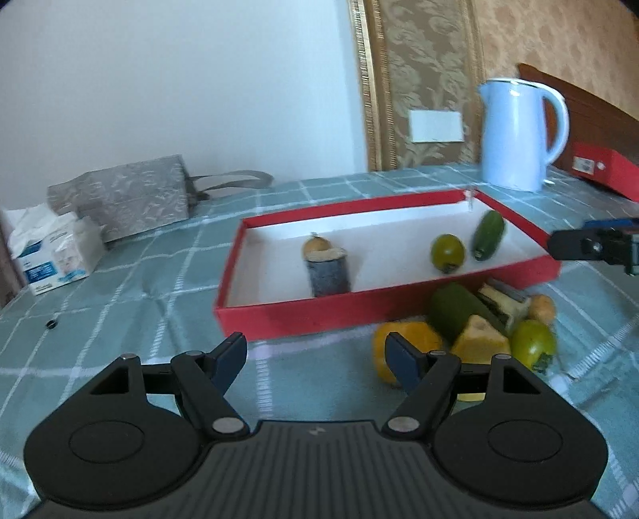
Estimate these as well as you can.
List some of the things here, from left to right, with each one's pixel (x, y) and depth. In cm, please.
gray fabric box: [127, 200], 43.5 cm
red and white tray: [264, 292], 27.0 cm
small brown round fruit: [316, 243], 29.0 cm
dark gray cylinder: [328, 271], 23.8 cm
yellow round fruit: [420, 335], 17.3 cm
green round fruit: [448, 253], 25.3 cm
dark green cucumber: [451, 307], 18.6 cm
dark green cucumber: [487, 238], 26.8 cm
light blue pitcher: [515, 155], 47.0 cm
green round fruit: [532, 343], 14.4 cm
small brown round fruit: [542, 308], 17.5 cm

